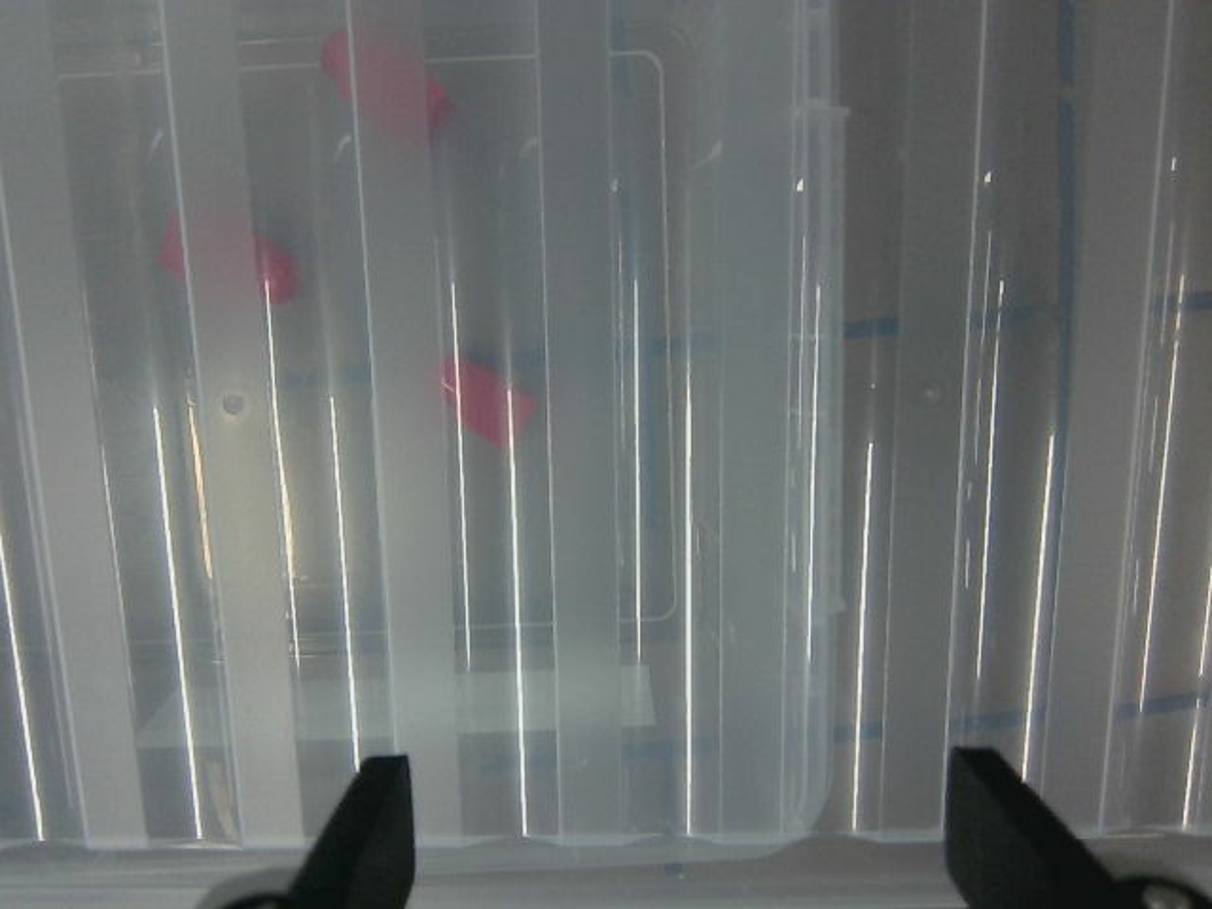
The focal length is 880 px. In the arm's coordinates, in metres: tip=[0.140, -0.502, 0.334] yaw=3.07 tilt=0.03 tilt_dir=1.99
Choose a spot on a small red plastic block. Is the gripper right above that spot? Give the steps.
Small red plastic block: pixel (478, 392)
Where the gripper would land: (638, 560)
Error right in the picture ~ -0.057 m
Error up in the picture ~ 0.063 m
Picture right, in the arm's axes = (cos(yaw), sin(yaw)) = (cos(3.07), sin(3.07)) = (-0.997, 0.072)
Picture up, in the arm's axes = (-sin(yaw), cos(yaw)) = (-0.072, -0.997)
Move = error right * picture right + error up * picture up = -0.057 * (-0.997, 0.072) + 0.063 * (-0.072, -0.997) = (0.052, -0.067) m
New position = tip + move = (0.140, -0.502) + (0.052, -0.067) = (0.192, -0.569) m
Distance to move = sqrt(0.052**2 + (-0.067)**2) = 0.085 m
Lined up (within 0.02 m)? 0.085 >= 0.02, so no
